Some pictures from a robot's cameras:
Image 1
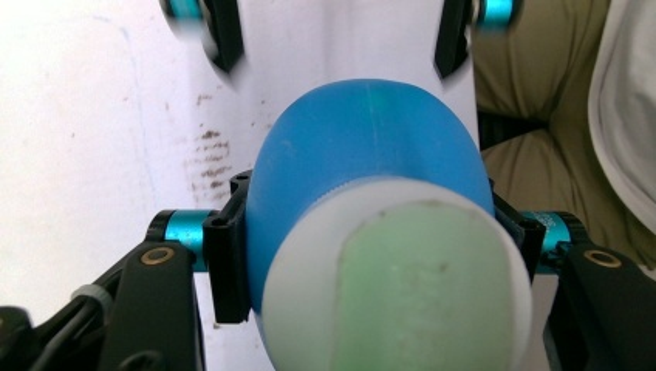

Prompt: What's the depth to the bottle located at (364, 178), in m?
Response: Approx. 0.071 m

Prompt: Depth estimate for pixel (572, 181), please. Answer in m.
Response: Approx. 0.401 m

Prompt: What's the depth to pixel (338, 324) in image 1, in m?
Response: Approx. 0.056 m

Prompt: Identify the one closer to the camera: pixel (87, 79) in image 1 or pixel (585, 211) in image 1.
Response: Pixel (87, 79) in image 1

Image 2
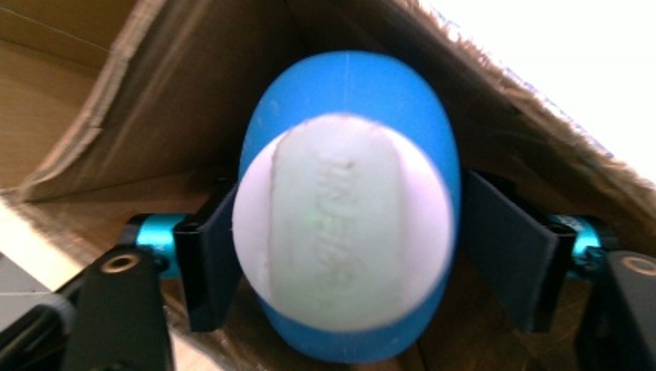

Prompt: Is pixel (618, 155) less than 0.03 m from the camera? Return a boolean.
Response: False

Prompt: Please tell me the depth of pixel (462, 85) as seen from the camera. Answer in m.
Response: Approx. 0.082 m

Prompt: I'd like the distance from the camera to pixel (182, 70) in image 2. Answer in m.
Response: Approx. 0.103 m

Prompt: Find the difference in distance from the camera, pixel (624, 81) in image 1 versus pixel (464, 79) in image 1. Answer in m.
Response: Approx. 0.054 m

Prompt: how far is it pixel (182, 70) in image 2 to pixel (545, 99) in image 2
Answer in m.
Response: Approx. 0.099 m

